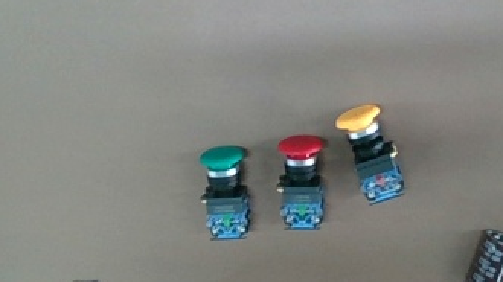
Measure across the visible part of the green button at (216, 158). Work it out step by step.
Real span ≈ 3.9 cm
Edge pixels: (200, 161), (244, 155)
Apparent span = √((244 - 200)² + (161 - 155)²) = 44 px
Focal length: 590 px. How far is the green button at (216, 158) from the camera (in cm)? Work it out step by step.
Distance = focal length × real span / apparent span = 590 × 3.9 / 44 = 52.3 cm
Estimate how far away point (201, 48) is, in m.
0.52
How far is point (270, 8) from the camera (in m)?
0.51
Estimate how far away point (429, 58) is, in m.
0.51
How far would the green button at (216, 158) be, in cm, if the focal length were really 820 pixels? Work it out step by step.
Distance = focal length × real span / apparent span = 820 × 3.9 / 44 = 72.7 cm
